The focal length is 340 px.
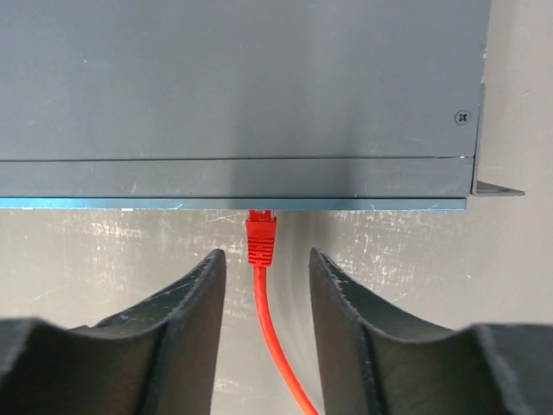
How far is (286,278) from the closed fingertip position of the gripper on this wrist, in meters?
0.044

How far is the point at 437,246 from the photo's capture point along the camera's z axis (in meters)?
0.178

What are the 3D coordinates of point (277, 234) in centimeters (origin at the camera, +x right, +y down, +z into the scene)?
(0.1, 1.3, 18.4)

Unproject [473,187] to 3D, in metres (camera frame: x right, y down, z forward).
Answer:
(0.075, -0.009, 0.129)

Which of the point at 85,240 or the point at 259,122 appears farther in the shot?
the point at 85,240

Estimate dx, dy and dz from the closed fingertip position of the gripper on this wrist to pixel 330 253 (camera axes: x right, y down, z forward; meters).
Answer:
(0.033, 0.003, 0.035)

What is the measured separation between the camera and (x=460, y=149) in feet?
0.415

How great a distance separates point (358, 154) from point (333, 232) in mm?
61

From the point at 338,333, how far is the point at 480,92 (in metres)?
0.100

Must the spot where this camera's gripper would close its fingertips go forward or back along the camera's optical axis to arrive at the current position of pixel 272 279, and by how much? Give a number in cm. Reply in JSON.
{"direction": "forward", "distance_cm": 4.0}

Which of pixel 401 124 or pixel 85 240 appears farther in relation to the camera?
pixel 85 240

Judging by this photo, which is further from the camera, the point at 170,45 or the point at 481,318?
the point at 481,318

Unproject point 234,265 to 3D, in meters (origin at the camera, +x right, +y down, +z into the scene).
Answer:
(-0.023, 0.031, 0.189)

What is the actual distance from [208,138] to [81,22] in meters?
0.065

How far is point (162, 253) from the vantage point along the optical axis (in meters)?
0.192

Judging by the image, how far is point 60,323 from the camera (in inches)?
8.12

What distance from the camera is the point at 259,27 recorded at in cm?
12.3

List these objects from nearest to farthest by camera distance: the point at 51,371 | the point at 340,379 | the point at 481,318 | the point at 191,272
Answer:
the point at 51,371 → the point at 340,379 → the point at 191,272 → the point at 481,318

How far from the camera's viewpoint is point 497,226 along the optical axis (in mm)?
173

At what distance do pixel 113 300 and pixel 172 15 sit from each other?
15.8 cm

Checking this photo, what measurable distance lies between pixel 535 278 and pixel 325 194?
132 mm

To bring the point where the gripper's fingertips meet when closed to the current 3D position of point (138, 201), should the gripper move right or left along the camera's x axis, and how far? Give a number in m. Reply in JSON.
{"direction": "left", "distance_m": 0.054}

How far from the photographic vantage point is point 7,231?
0.197 meters

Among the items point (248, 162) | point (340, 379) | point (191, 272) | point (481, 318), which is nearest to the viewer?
point (340, 379)

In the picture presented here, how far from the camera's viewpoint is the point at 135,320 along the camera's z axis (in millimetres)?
75

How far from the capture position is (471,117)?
124 mm

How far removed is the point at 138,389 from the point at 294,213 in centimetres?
13.0
